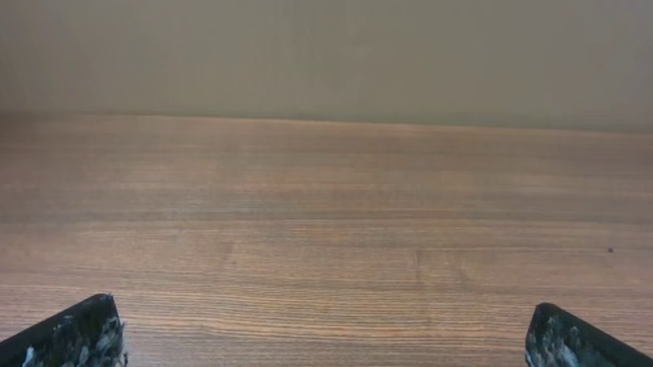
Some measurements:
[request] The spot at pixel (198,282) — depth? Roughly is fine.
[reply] ~343 mm
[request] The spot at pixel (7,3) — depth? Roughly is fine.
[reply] ~564 mm
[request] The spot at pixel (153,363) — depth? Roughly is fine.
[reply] ~281 mm
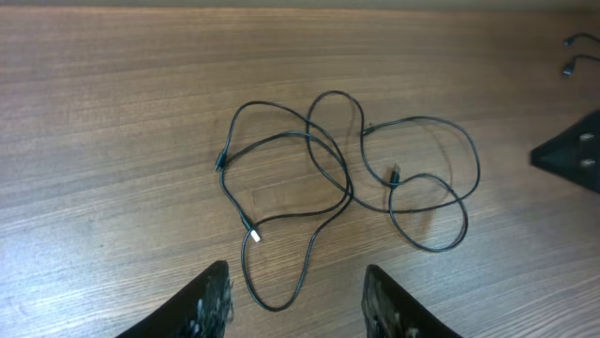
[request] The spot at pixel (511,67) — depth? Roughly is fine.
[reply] ~570 mm
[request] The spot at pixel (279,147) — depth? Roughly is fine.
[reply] ~384 mm
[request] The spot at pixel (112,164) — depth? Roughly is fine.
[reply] ~326 mm
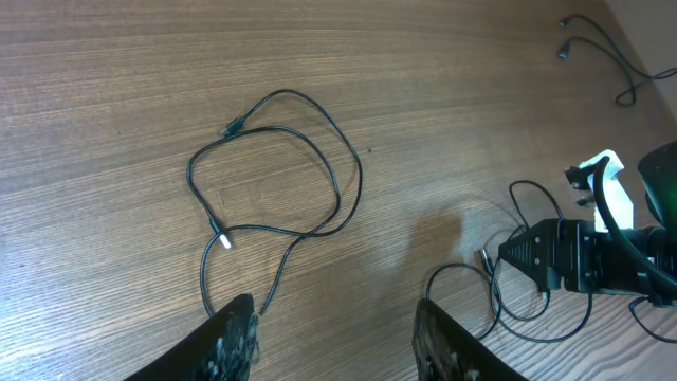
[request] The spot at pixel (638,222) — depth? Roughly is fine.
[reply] ~574 mm
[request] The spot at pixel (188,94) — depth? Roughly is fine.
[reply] ~355 mm
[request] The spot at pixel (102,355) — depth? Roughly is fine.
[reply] ~262 mm
